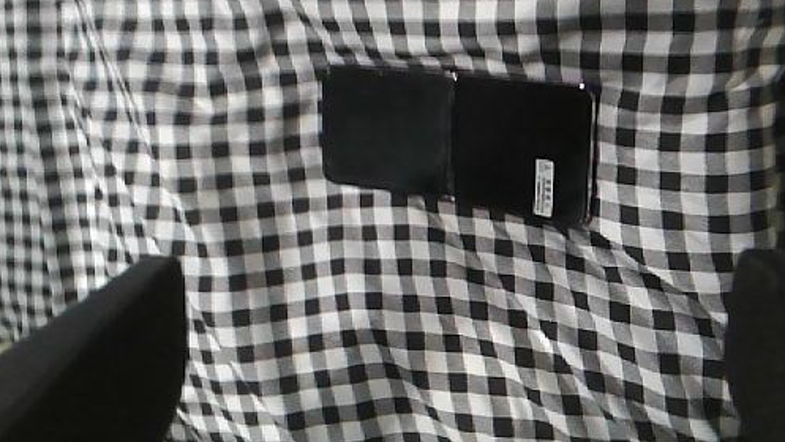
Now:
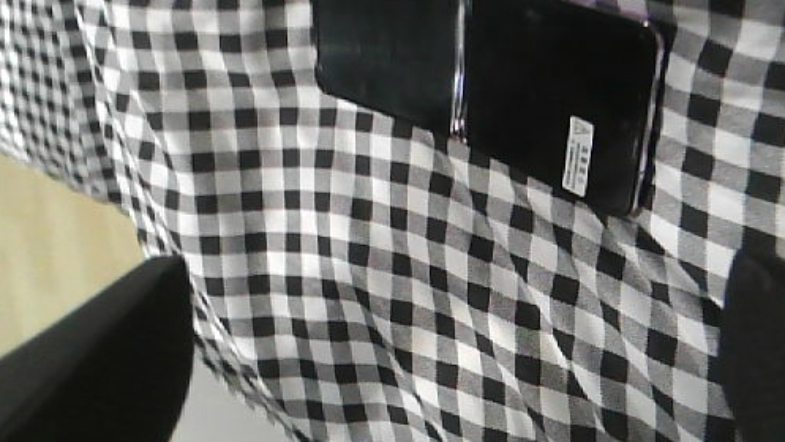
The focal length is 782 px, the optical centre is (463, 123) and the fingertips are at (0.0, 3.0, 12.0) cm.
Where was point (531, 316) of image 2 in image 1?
[520, 319]
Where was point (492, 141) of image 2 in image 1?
[475, 191]
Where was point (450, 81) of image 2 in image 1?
[440, 153]
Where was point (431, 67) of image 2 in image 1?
[424, 144]
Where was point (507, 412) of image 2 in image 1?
[510, 401]
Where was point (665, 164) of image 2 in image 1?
[605, 181]
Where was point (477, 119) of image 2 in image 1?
[463, 176]
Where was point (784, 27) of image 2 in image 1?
[668, 74]
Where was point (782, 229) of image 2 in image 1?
[686, 208]
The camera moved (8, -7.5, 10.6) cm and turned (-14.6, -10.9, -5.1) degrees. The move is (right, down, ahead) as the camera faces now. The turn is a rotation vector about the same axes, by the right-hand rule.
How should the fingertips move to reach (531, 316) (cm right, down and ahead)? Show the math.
In image 1: (520, 319)
Lens distortion: small
Without the rotation = (520, 319) rotated by (14.6, 10.9, 5.1) degrees = (661, 129)
Parallax in y = 129 - 316 = -187 px
Pixels from centre = 129 - 123 = 6 px
Depth = (focal length · move down - pixels from centre · move ahead) / parallax = (782 · (-7.5) - 6 · 10.6) / (-187) = (-5865 - 63.6) / (-187) = -5928.6 / (-187) = 31.7 cm
Right of the camera = (x - centre x) · depth / focal length = (531 - 463) · 31.7 / 782 = 2.8 cm
Down from the camera = (y - centre y) · depth / focal length = (316 - 123) · 31.7 / 782 = 7.8 cm
From the fingertips = (right, down, depth) - fingertips = (2.8, 7.8, 31.7) - (0.0, 3.0, 12.0) = (2.8, 4.8, 19.7) cm
If I closed now, would that point be between the fingertips? no
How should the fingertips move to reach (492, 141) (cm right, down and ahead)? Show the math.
In image 1: (475, 191)
Lens distortion: small
Without the rotation = (475, 191) rotated by (14.6, 10.9, 5.1) degrees = (630, -3)
Parallax in y = -3 - 141 = -144 px
Pixels from centre = -3 - 123 = -126 px
Depth = (focal length · move down - pixels from centre · move ahead) / parallax = (782 · (-7.5) - (-126) · 10.6) / (-144) = (-5865 - (-1335.6)) / (-144) = -4529.4 / (-144) = 31.5 cm
Right of the camera = (x - centre x) · depth / focal length = (492 - 463) · 31.5 / 782 = 1.2 cm
Down from the camera = (y - centre y) · depth / focal length = (141 - 123) · 31.5 / 782 = 0.7 cm
From the fingertips = (right, down, depth) - fingertips = (1.2, 0.7, 31.5) - (0.0, 3.0, 12.0) = (1.2, -2.3, 19.5) cm
If I closed now, would that point be between the fingertips? no
